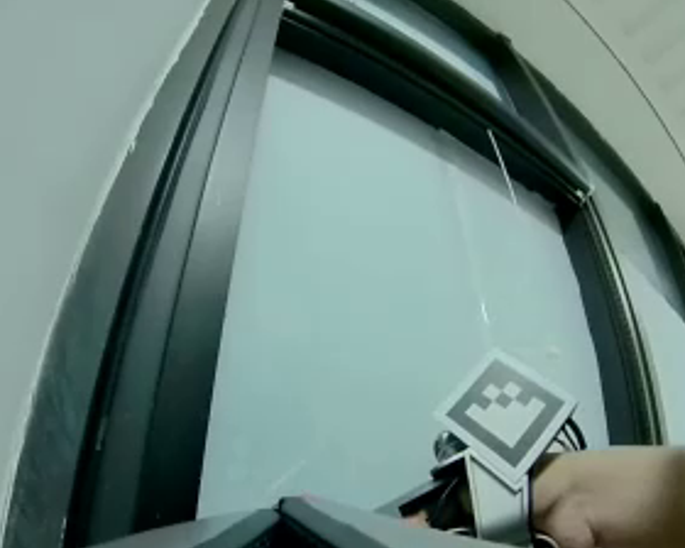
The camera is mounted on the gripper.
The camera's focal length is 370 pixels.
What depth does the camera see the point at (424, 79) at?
roughly 65.7 centimeters
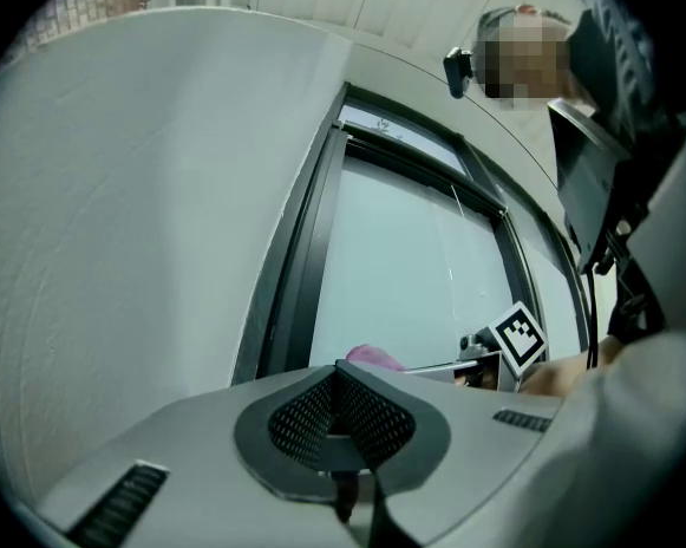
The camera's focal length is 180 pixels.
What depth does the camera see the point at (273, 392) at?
roughly 6.8 centimeters
